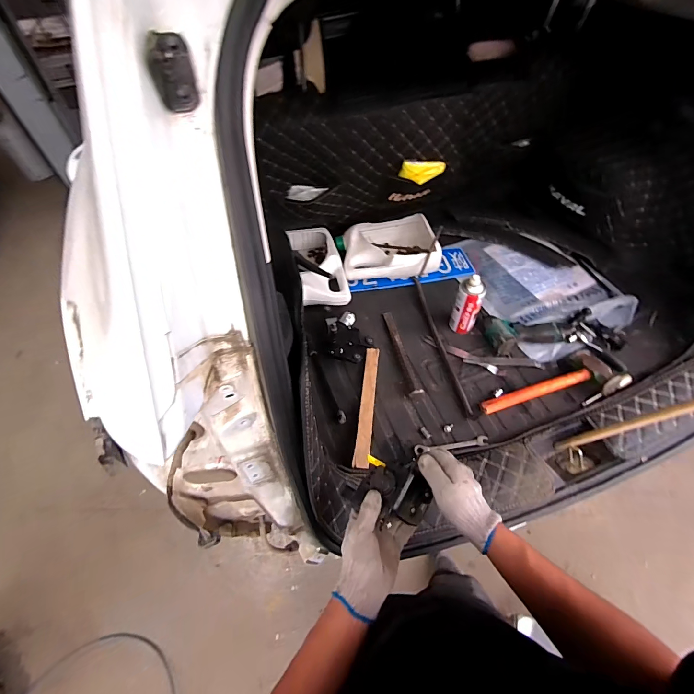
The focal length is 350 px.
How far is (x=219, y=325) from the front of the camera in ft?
1.314

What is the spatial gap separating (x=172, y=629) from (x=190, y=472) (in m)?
1.092

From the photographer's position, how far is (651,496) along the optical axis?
1.368 m

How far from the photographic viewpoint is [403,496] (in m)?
0.510

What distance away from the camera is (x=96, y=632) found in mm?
1232

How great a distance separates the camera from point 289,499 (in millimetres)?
577

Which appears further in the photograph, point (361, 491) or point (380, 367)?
point (380, 367)

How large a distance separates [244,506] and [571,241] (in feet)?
3.985

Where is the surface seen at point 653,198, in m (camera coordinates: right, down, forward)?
(0.857, -0.417, 0.974)

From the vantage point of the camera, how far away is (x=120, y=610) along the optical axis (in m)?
1.264

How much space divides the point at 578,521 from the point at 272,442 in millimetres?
1434

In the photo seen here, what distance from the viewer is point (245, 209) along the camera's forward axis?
1.207 feet

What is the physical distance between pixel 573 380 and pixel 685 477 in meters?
1.031

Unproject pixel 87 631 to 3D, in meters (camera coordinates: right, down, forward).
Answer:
(-0.906, 0.992, 1.220)

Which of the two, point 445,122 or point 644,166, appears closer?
point 445,122

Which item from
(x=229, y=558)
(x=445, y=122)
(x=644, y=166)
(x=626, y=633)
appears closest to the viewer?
(x=626, y=633)

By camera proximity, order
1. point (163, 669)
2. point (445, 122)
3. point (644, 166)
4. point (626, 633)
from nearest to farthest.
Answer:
1. point (626, 633)
2. point (445, 122)
3. point (644, 166)
4. point (163, 669)

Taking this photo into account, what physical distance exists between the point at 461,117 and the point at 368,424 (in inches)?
31.53

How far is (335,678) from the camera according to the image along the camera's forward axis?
382 mm

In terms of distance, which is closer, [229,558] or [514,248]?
[514,248]

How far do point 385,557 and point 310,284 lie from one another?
682mm

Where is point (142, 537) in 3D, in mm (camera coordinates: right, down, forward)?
(-803, 749, 1371)

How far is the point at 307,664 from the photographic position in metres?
0.386
